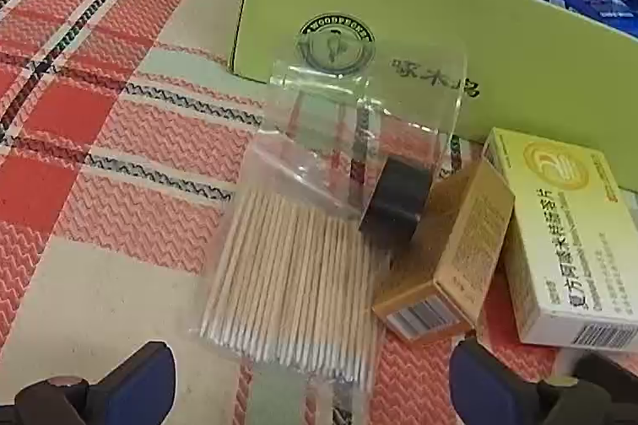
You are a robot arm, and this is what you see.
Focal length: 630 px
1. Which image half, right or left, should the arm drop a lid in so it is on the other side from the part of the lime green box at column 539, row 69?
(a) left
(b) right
a
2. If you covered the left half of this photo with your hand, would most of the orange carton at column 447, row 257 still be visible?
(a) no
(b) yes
b
